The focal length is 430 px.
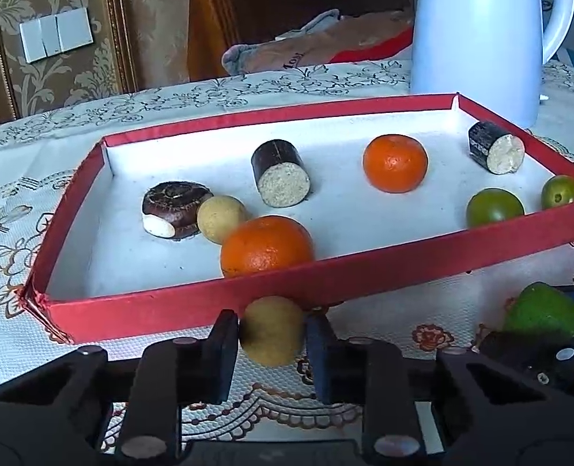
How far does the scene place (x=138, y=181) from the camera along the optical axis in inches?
12.51

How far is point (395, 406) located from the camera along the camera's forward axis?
0.074 m

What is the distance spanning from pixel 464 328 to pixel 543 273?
69 millimetres

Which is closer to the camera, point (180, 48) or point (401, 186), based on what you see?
point (401, 186)

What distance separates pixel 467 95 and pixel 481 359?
0.358 m

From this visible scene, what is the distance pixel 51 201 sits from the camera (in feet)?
0.999

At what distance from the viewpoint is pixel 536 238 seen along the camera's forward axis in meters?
0.212

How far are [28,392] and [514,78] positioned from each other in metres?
0.445

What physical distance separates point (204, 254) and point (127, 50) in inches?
36.26

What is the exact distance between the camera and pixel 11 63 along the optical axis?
70.3 cm

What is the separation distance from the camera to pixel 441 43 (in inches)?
14.85

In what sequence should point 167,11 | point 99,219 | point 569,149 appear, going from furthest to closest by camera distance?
point 167,11
point 569,149
point 99,219

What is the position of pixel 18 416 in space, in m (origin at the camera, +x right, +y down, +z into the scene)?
(-0.046, 0.033, 0.060)

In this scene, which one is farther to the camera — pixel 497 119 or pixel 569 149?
pixel 569 149

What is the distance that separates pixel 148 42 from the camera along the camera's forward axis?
1.053 meters

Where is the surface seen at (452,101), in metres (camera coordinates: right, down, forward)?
(0.153, -0.119, 0.362)

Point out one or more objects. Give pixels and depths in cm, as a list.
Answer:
- tan round fruit (273,329): 14.7 cm

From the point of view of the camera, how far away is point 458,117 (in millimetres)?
363
